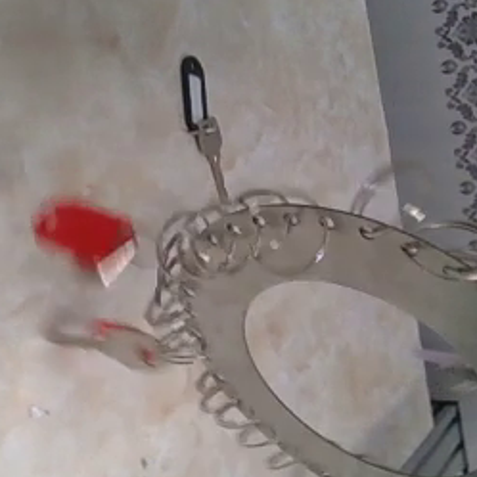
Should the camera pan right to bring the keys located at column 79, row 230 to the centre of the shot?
No
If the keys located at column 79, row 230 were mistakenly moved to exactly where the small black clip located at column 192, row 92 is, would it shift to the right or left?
Right
